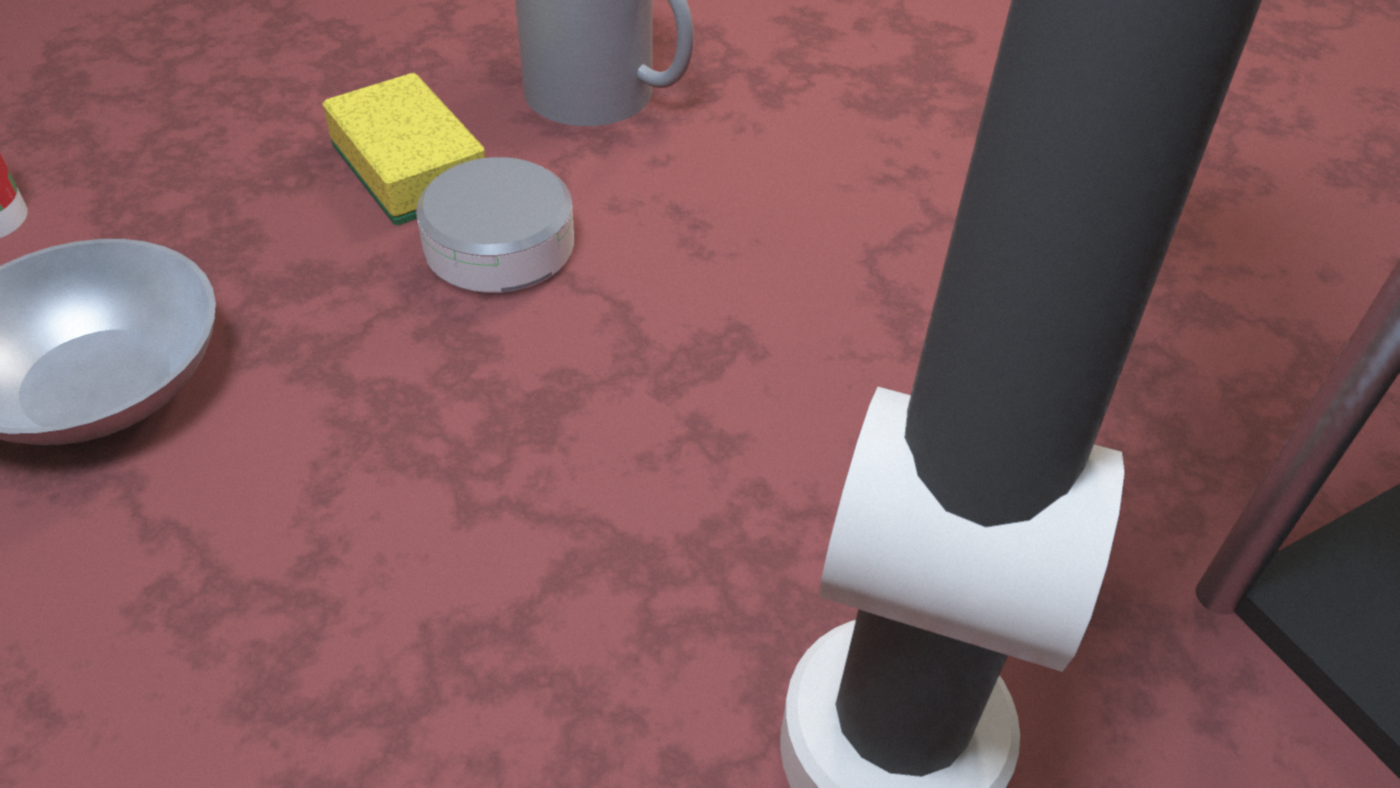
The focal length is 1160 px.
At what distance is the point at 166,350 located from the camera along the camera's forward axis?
597 millimetres

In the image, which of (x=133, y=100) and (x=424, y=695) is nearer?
(x=424, y=695)

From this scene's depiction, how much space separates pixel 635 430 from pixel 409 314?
0.484 ft

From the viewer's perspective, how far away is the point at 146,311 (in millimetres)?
607

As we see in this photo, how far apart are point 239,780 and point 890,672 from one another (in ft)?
0.841

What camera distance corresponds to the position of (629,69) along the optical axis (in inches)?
28.85

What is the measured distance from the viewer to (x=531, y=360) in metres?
0.607

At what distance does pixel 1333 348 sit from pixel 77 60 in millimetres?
802

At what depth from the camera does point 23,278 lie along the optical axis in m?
0.591

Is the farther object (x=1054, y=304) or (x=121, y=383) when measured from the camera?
(x=121, y=383)

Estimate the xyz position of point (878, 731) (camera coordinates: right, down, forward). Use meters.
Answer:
(0.063, 0.118, 0.408)

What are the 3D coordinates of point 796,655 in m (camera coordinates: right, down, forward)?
(0.041, 0.111, 0.494)

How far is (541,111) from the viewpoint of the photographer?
754 mm

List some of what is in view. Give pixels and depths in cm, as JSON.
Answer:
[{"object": "sponge", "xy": [398, 141], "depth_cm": 67.7}, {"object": "bowl", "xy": [97, 337], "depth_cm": 60.2}]

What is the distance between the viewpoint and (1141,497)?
558 millimetres

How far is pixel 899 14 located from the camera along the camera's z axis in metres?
0.859

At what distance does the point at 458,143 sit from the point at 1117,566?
426 mm
